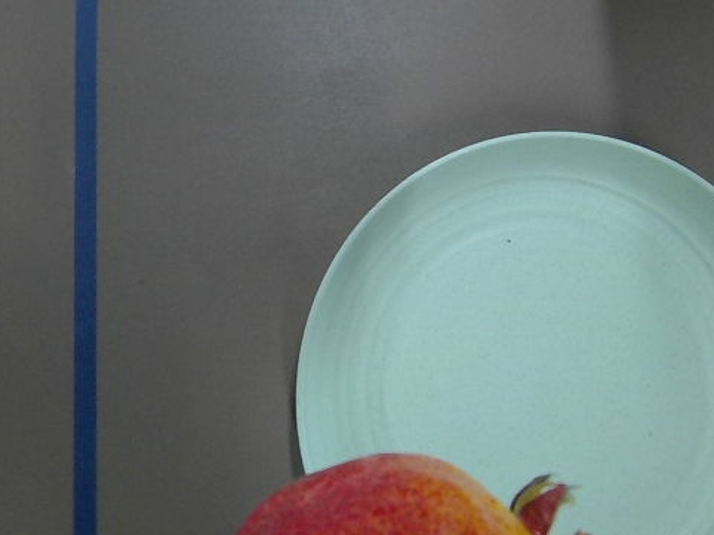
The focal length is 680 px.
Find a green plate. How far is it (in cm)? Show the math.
Position in the image: (556, 306)
Opposite edges: (535, 475), (648, 152)
Span in pixels = sqrt((648 - 535)^2 + (475 - 152)^2) = 342 px
Real span: about 15.8 cm
Distance from the camera = focal length * real span / span in pixels = 680 * 15.8 / 342 = 31.4 cm
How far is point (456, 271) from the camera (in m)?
0.322
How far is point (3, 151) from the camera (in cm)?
32.0
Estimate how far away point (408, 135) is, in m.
0.334
